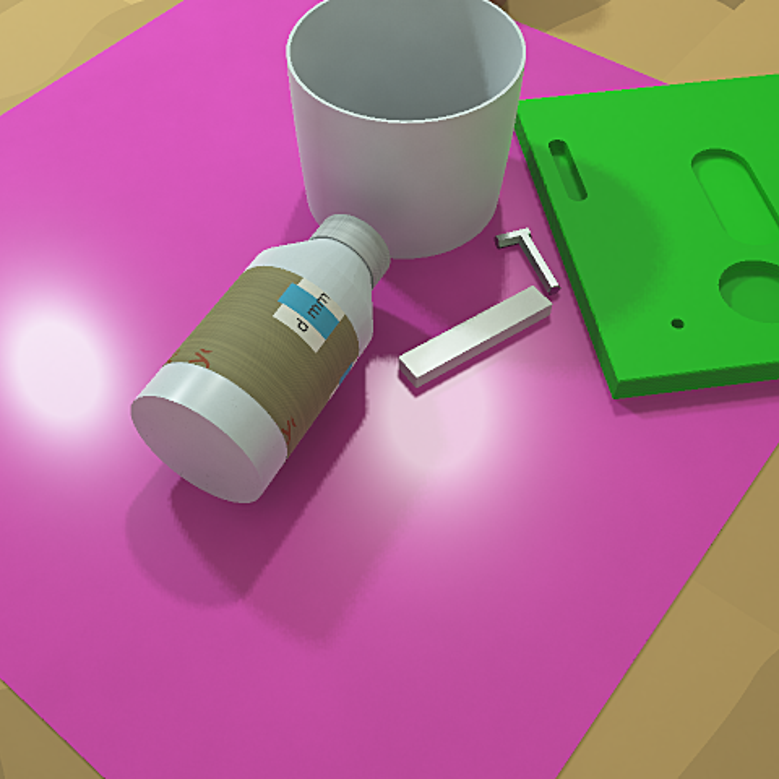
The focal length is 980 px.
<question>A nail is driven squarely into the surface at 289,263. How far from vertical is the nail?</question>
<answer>~6 degrees.</answer>
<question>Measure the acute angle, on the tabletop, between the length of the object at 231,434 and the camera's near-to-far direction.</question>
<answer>~27 degrees.</answer>
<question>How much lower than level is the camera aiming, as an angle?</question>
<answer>~53 degrees.</answer>
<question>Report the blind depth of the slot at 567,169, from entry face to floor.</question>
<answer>~0.6 centimeters.</answer>
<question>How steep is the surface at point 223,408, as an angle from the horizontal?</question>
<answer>~24 degrees.</answer>
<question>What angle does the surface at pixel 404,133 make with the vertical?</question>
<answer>~1 degree.</answer>
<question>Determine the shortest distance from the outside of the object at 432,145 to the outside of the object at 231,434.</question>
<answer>~1.8 centimeters.</answer>
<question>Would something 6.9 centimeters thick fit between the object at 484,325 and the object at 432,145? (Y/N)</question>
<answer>N.</answer>
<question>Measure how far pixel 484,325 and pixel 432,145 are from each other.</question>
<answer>~6.9 centimeters.</answer>
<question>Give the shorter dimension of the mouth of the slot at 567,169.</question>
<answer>~0.8 centimeters.</answer>
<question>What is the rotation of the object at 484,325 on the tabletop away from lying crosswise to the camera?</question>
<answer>~34 degrees.</answer>
